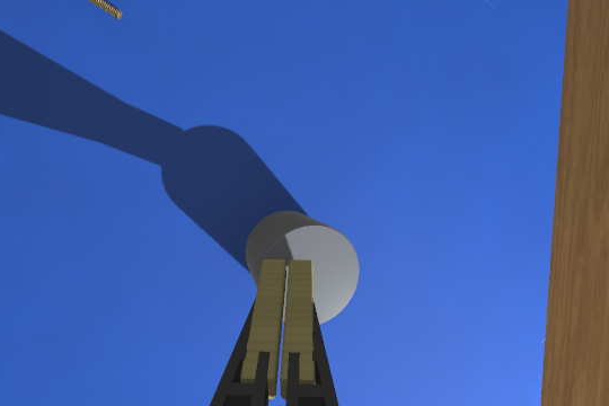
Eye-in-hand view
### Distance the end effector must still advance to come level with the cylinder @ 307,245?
About 0.8 centimeters.

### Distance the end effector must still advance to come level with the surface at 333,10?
About 8.8 centimeters.

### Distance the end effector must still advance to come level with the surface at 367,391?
About 1.8 centimeters.

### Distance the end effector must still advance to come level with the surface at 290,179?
About 5.1 centimeters.

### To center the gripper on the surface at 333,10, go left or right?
Going by the photo, right.

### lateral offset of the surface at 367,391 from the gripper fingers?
My estimate is 3.9 centimeters right.

